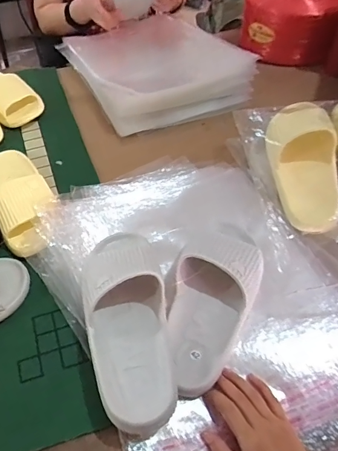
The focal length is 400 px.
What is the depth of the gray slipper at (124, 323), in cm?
51.1
